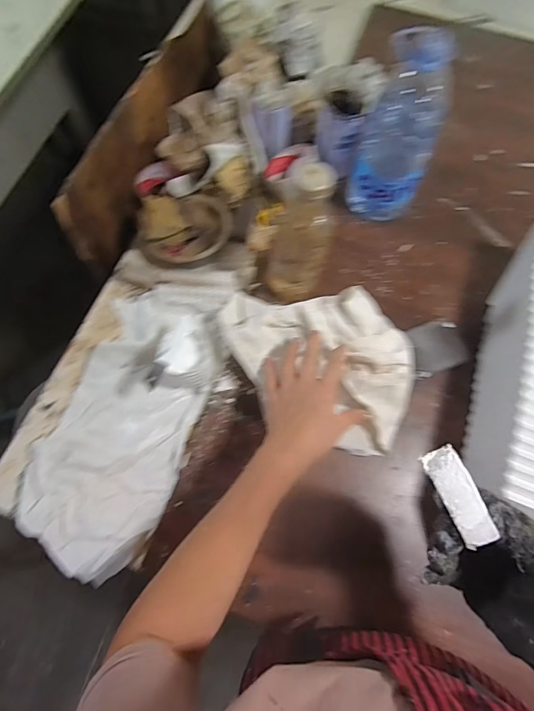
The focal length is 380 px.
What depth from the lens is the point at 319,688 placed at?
0.804 ft

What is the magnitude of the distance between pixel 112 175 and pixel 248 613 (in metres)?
0.640

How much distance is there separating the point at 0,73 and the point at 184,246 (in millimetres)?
633

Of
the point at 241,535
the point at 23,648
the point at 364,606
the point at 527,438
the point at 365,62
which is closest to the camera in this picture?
the point at 241,535

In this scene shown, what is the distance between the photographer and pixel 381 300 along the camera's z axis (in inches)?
23.07

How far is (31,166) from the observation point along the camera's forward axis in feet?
5.395

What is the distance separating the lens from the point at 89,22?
123.3cm

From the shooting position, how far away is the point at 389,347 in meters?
0.506

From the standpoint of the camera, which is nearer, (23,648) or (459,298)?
(459,298)

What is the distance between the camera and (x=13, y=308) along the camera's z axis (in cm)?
180.3

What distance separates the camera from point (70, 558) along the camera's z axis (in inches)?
18.79

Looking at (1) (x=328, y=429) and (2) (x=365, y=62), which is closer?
(1) (x=328, y=429)

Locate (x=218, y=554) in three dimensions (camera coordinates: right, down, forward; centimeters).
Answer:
(-4.6, 18.8, 35.8)

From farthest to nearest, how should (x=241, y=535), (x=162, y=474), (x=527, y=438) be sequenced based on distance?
1. (x=162, y=474)
2. (x=527, y=438)
3. (x=241, y=535)

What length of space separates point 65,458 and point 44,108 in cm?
163.7

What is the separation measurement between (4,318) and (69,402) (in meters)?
1.551

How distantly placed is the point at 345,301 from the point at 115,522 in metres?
0.430

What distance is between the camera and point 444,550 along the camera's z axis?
0.296 metres

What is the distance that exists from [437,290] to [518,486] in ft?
1.021

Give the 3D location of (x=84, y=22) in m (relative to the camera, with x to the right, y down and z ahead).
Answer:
(-0.594, -1.084, 1.235)

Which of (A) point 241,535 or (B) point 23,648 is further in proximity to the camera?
(B) point 23,648

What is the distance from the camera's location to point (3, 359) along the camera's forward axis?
1.838 metres

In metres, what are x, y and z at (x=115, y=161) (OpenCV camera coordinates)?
(-0.232, -0.298, 0.582)
